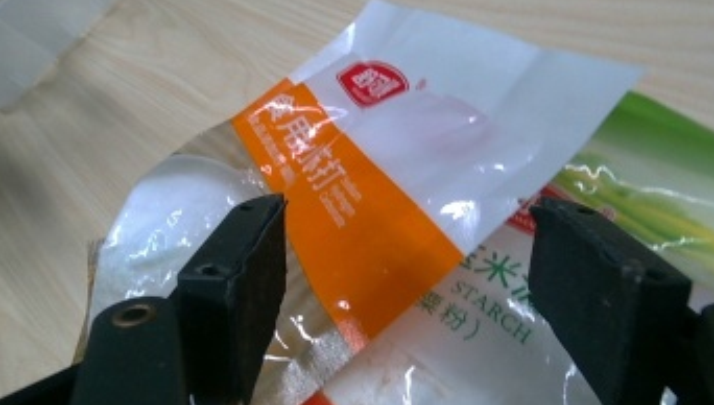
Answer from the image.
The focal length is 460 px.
Pixel x=596, y=218 is how far from the camera? Answer: 86mm
The orange-banded bag near x=362, y=193 is how far from the camera? Answer: 143mm
Pixel x=512, y=241 is how far from the camera? Answer: 136mm
Pixel x=218, y=337 is how far from the camera? Answer: 69mm
Pixel x=426, y=224 is how far from the camera? Answer: 124mm
Pixel x=157, y=236 is how far from the camera? Answer: 178mm
